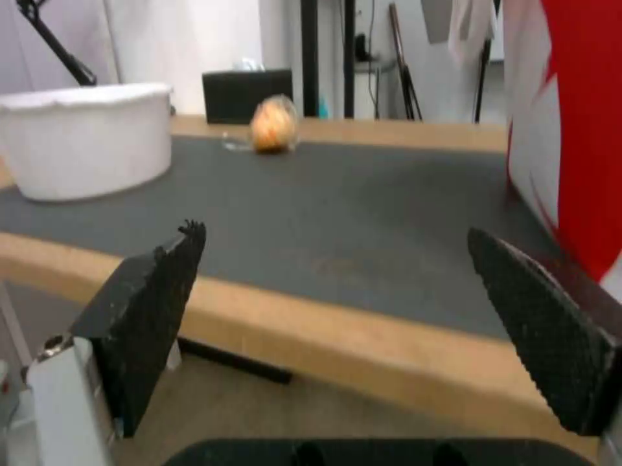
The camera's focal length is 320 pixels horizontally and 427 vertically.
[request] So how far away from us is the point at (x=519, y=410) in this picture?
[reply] Approx. 18.3 cm.
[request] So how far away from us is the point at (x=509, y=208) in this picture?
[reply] Approx. 34.8 cm.
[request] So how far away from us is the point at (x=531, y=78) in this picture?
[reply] Approx. 23.1 cm.
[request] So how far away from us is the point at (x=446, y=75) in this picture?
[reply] Approx. 269.1 cm.
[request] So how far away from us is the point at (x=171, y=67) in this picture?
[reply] Approx. 97.2 cm.
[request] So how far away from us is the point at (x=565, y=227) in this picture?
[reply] Approx. 22.0 cm.
